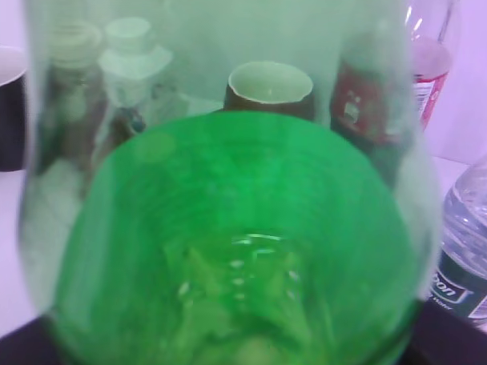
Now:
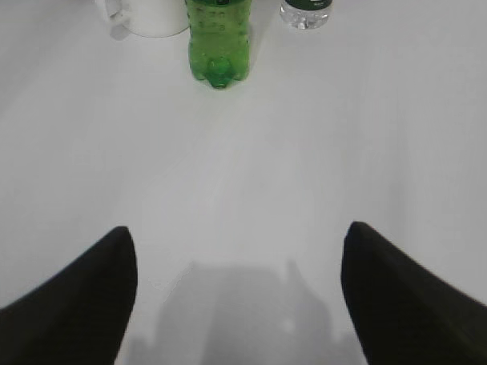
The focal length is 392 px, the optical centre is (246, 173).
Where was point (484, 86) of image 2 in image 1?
out of view
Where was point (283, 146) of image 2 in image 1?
out of view
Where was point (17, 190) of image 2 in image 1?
out of view
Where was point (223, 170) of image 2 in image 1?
out of view
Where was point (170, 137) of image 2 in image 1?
out of view
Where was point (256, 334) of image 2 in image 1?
out of view
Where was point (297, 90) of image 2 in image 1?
out of view
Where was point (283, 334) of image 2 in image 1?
out of view
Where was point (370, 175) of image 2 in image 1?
out of view
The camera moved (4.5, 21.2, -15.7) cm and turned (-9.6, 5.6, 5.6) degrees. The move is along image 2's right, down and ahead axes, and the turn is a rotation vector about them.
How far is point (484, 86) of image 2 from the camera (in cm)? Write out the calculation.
Match in image 1: out of view, so can't triangulate
Depth by eye: about 38.4 cm
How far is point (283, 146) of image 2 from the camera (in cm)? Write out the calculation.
Match in image 1: out of view, so can't triangulate
Depth by eye: about 34.3 cm
